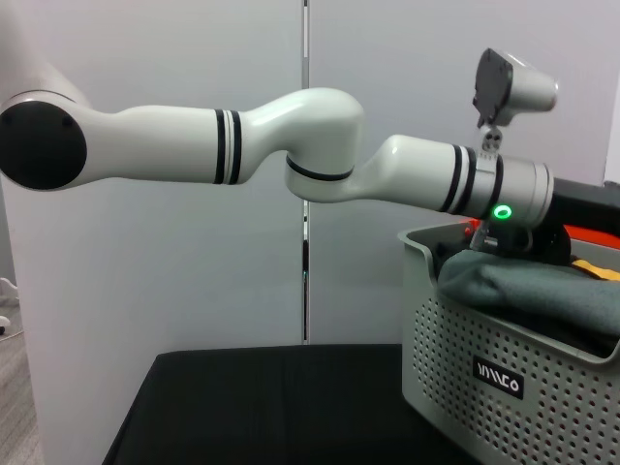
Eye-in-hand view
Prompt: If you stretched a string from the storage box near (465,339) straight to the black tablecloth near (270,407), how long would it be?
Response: About 231mm.

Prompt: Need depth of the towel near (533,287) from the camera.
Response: It's 460mm away.

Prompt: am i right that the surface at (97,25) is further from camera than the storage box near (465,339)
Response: yes

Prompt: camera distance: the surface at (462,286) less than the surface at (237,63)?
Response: yes

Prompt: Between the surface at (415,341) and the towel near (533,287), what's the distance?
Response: That's roughly 181mm.

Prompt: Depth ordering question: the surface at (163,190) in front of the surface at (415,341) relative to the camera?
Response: no

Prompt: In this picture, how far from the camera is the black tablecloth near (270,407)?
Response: Approximately 640mm.

